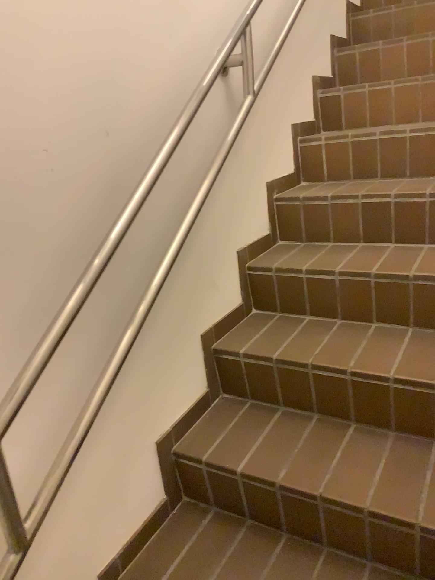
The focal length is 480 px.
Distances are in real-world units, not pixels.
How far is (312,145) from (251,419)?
1.14 m

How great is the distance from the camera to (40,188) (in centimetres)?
91

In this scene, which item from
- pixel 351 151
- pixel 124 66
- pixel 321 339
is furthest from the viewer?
pixel 351 151

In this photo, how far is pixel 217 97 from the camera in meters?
1.42

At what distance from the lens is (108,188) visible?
1.08m

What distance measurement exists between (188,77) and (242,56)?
328 mm

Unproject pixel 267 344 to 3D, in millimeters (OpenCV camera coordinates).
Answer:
(154, 184, 1461)

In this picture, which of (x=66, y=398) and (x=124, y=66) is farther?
(x=124, y=66)

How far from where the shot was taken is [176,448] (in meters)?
1.33

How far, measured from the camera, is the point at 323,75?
221 centimetres

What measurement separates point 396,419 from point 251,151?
3.14 feet

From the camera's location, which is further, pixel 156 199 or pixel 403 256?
pixel 403 256

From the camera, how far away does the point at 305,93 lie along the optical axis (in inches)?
81.3

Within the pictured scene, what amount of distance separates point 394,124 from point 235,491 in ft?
5.11

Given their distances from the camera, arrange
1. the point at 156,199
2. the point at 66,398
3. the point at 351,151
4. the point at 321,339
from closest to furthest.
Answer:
1. the point at 66,398
2. the point at 156,199
3. the point at 321,339
4. the point at 351,151

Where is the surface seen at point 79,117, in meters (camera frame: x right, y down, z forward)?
(-0.28, -0.34, 0.98)

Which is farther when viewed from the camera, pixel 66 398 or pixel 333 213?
pixel 333 213

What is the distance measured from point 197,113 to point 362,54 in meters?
1.39

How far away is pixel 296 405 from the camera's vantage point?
4.70 ft

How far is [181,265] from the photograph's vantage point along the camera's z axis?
4.33 ft

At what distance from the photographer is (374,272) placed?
1.45 meters

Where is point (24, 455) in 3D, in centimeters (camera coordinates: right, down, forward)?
(-37, 33, 92)

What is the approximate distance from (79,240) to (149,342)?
1.13 ft
